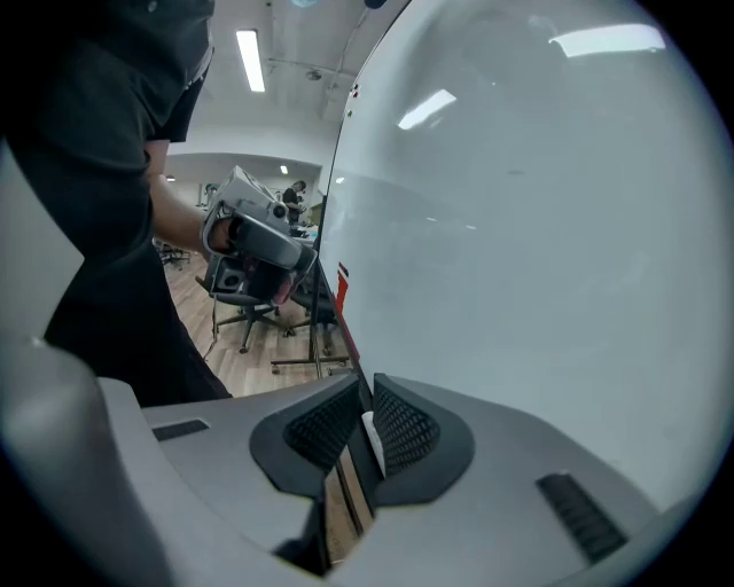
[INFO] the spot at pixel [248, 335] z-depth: 42 in
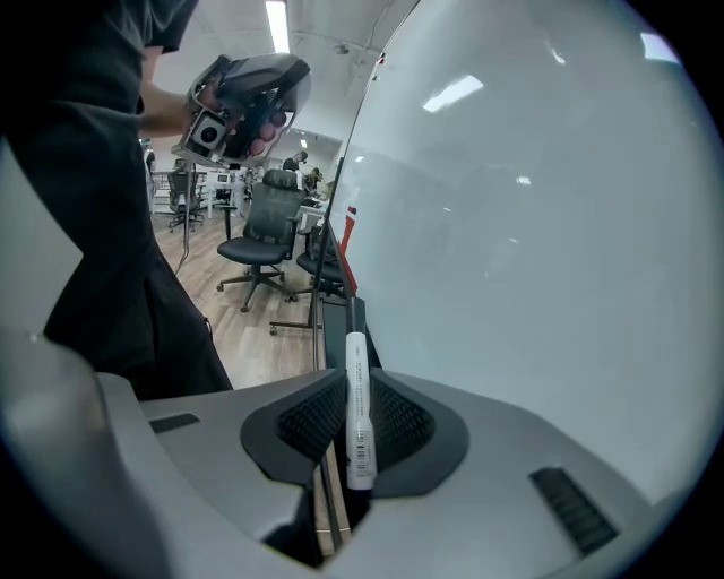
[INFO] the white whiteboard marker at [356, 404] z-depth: 4 in
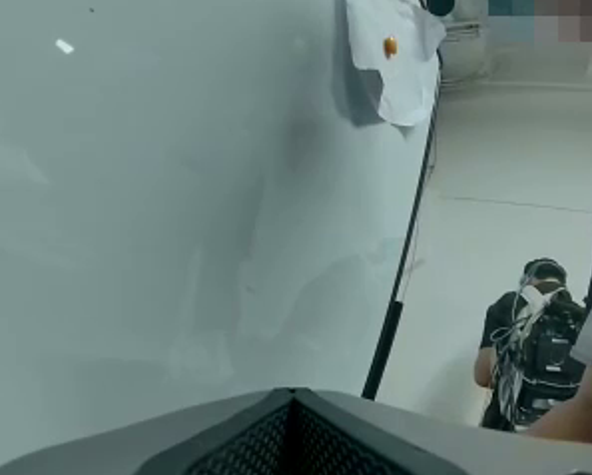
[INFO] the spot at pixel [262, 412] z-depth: 3 in
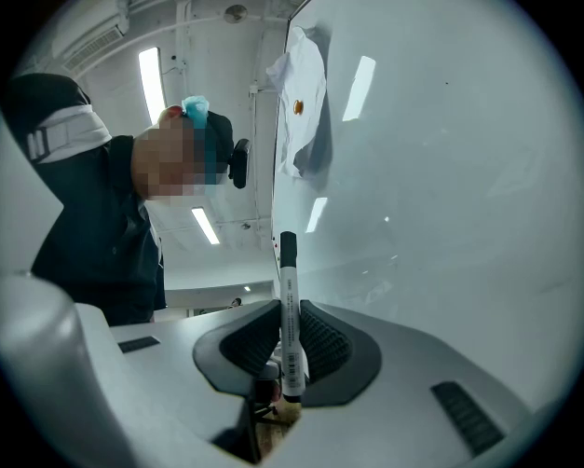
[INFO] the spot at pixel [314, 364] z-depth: 3 in
